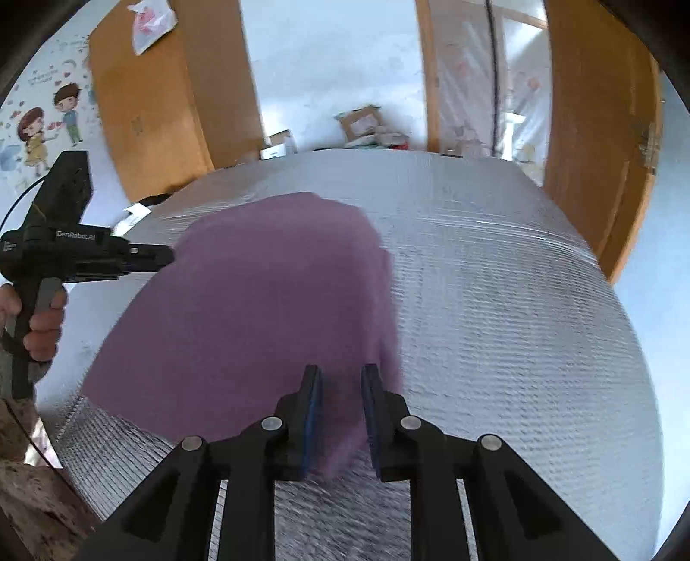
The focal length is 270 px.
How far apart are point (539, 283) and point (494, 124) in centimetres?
169.1

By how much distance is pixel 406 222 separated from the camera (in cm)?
28.1

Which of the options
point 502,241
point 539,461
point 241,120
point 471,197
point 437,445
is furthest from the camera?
point 241,120

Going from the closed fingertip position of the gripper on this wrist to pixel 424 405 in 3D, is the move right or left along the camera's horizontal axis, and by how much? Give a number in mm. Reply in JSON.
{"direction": "right", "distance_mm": 46}

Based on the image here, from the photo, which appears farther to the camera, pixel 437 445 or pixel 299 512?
pixel 299 512

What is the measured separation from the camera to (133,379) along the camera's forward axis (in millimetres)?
141

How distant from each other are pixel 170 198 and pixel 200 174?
0.613 metres

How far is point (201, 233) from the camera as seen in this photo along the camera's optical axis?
8.45 inches

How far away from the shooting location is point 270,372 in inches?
5.39

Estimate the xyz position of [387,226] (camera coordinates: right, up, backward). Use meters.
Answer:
(0.049, 0.083, -0.279)

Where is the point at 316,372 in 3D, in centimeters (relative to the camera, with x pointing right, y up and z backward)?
(-1.1, -2.9, -10.8)

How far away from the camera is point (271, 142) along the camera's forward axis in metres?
1.359

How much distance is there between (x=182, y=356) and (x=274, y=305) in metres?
0.071

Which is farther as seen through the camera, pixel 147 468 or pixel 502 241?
pixel 502 241

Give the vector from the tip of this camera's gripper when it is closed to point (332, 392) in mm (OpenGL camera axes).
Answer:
(-6, -9, 0)

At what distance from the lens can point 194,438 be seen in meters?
0.065

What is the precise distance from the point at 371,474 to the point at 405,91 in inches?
59.91

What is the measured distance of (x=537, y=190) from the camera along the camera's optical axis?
33.9 cm

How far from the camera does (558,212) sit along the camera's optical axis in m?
0.284

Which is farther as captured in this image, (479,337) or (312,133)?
(312,133)

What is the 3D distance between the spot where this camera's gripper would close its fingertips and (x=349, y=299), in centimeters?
4.8

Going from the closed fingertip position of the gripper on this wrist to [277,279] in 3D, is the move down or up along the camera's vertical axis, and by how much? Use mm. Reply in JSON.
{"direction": "up", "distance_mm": 51}

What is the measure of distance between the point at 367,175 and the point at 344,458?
416 millimetres

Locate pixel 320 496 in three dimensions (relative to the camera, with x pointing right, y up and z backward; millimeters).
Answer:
(-11, -97, -107)

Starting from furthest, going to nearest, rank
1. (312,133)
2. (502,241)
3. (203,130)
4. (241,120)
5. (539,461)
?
(312,133) → (241,120) → (203,130) → (502,241) → (539,461)

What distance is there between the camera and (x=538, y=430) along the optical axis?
0.110 meters

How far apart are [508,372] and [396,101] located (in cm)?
145.3
